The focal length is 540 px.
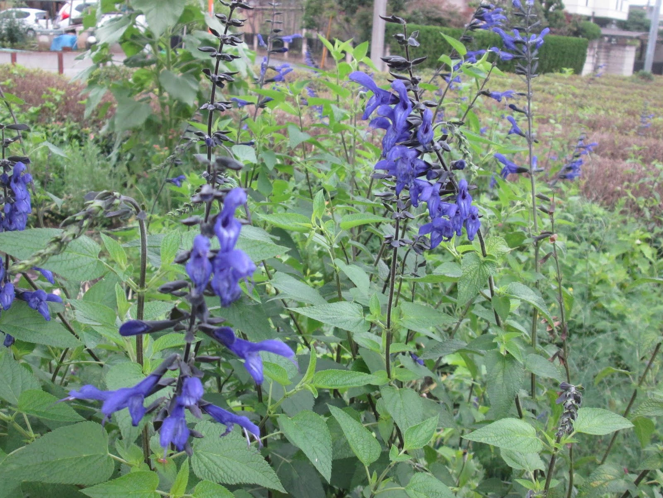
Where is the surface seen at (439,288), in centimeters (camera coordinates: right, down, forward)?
(48, 18, 238)

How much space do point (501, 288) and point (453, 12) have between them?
1635 centimetres

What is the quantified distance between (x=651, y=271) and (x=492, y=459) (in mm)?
2787

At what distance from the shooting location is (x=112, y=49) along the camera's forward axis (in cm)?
1966

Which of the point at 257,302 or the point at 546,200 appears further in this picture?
the point at 546,200

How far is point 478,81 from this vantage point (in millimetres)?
2377

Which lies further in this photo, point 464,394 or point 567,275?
point 567,275

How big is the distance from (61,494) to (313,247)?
7.05ft

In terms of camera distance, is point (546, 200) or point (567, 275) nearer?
point (546, 200)

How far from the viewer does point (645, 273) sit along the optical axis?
4000 mm

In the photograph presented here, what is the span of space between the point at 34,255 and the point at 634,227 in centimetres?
551

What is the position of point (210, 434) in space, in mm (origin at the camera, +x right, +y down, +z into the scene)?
(-230, 354, 1024)

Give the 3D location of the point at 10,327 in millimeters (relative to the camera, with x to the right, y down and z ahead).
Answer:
(-717, 176, 1201)

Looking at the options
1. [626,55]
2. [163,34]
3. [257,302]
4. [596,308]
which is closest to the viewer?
[257,302]

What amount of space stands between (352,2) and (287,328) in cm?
1355

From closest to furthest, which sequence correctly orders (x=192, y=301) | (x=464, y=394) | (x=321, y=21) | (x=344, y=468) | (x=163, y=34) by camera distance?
(x=192, y=301) < (x=344, y=468) < (x=464, y=394) < (x=163, y=34) < (x=321, y=21)

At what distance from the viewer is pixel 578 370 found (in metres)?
2.77

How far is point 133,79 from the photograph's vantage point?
550cm

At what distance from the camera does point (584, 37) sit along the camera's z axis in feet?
83.9

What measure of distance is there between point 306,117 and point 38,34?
2391cm

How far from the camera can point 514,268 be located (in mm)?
2008

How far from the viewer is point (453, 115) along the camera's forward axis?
16.5ft

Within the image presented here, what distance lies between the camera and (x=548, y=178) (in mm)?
6449
